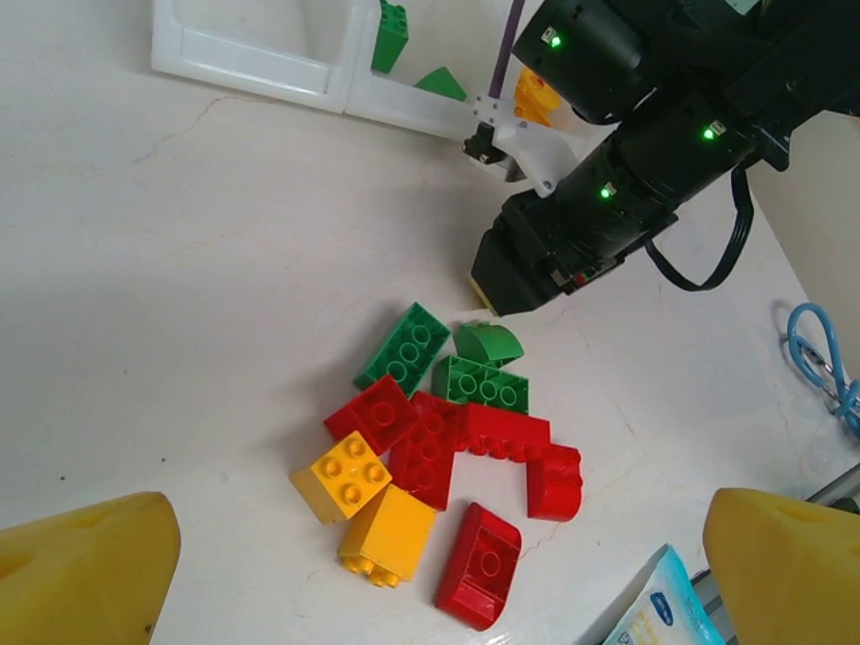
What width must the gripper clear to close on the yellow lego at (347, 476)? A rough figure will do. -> 0.03m.
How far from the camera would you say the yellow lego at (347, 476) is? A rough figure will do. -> 0.26m.
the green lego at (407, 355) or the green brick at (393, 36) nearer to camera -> The green lego.
